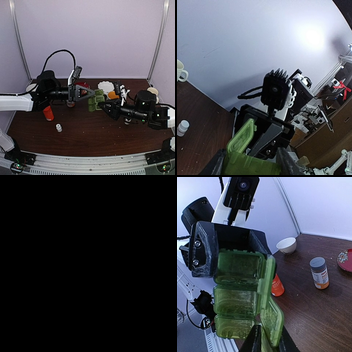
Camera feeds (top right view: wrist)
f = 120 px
lateral delta fingertips to the box at (239, 167)
Use centimeters.
Answer:
0.8 cm left, roughly.
